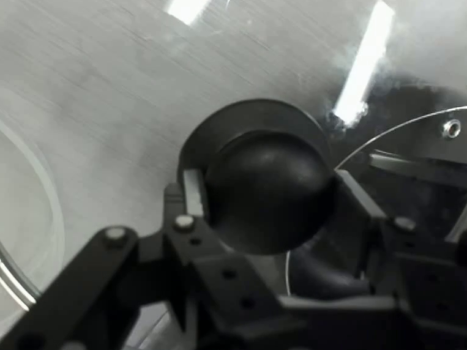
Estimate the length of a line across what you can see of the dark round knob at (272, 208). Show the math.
True span ≈ 4.3 cm
Endpoints: (263, 131), (278, 253)
Span in the image = √((278 − 263)² + (253 − 131)²) = 123 px
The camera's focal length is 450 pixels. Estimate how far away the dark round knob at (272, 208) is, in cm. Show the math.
Distance from the camera = focal length × true span ÷ span in the image = 450 × 4.3 ÷ 123 = 15.7 cm
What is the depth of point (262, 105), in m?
0.166
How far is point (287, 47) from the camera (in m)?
0.381
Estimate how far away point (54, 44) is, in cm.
37.7
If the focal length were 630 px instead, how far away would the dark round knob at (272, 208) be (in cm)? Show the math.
Distance from the camera = focal length × true span ÷ span in the image = 630 × 4.3 ÷ 123 = 22.0 cm
